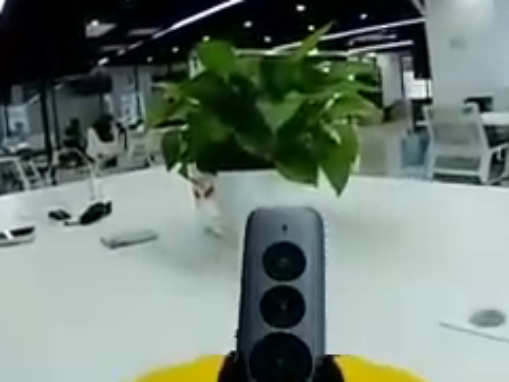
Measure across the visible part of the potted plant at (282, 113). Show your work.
Real size ≈ 35.9 cm
Endpoints: (164, 155), (367, 84)
Size in the image = sqrt((367 - 164)^2 + (155 - 84)^2) = 215 px
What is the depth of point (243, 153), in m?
0.641
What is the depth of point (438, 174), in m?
3.179
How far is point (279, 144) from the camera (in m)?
0.620
